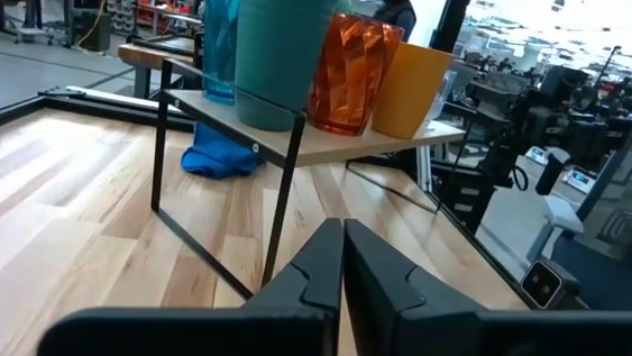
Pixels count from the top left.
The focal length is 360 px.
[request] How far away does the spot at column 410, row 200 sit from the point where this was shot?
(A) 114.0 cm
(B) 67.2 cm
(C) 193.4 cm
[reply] B
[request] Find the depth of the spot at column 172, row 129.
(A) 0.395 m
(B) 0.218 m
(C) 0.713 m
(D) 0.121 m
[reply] C
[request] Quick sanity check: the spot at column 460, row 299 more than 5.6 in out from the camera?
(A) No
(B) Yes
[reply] A
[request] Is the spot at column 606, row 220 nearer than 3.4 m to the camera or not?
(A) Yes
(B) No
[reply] A
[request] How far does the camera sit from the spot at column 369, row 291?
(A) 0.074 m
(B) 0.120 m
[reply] A
